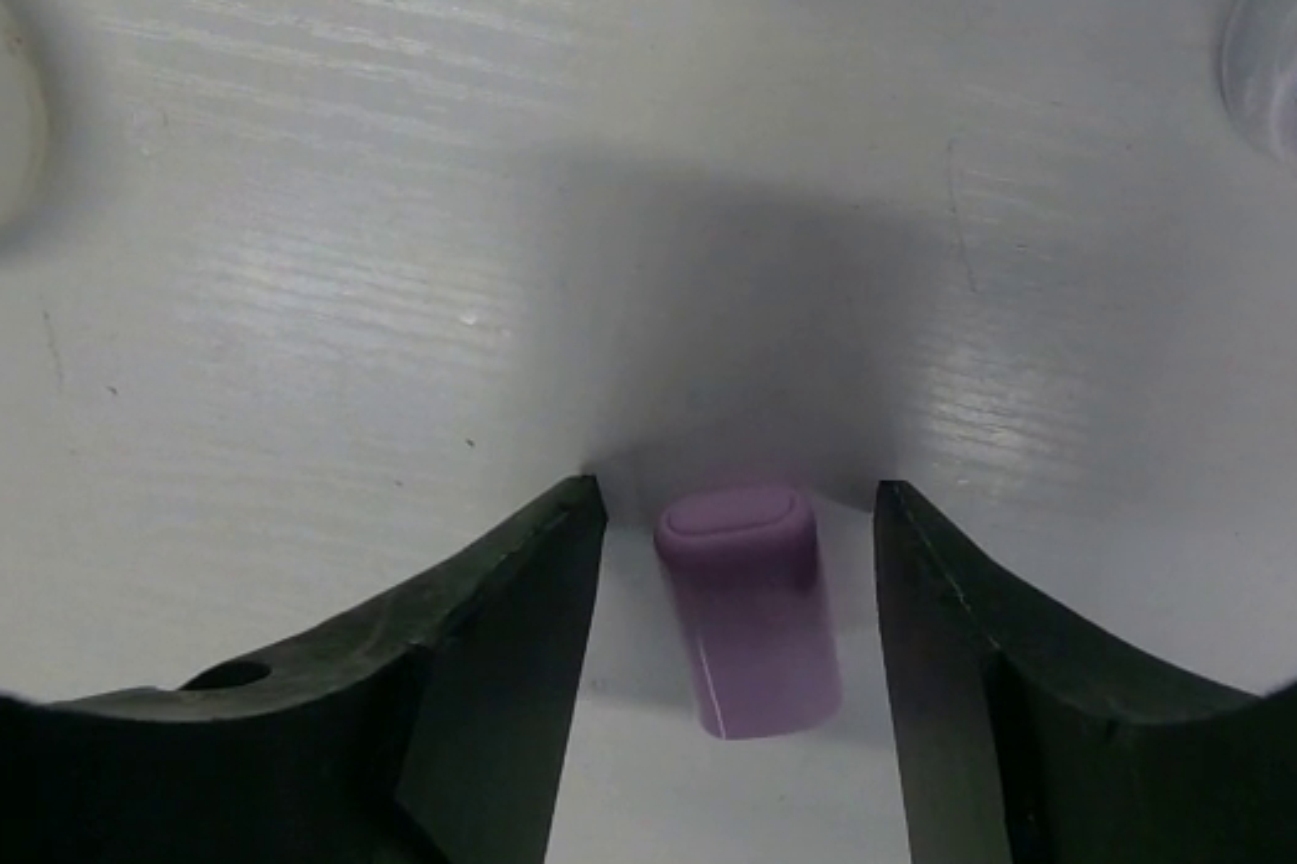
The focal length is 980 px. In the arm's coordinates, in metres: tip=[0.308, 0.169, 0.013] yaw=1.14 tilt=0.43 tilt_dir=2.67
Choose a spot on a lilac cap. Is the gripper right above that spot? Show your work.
Lilac cap: pixel (741, 555)
Where the gripper would land: (733, 501)
Error right in the picture ≈ 0.001 m
Error up in the picture ≈ 0.002 m
Picture right, in the arm's axes = (cos(yaw), sin(yaw)) = (cos(1.14), sin(1.14)) = (0.418, 0.909)
Picture up, in the arm's axes = (-sin(yaw), cos(yaw)) = (-0.909, 0.418)
Move = error right × picture right + error up × picture up = 0.001 × (0.418, 0.909) + 0.002 × (-0.909, 0.418) = (-0.001, 0.002) m
Target = tip + move = (0.308, 0.169) + (-0.001, 0.002) = (0.307, 0.171) m
Distance to move = √((-0.001)² + 0.002²) = 0.002 m
Lined up (within 0.02 m)? 0.002 < 0.02, so yes
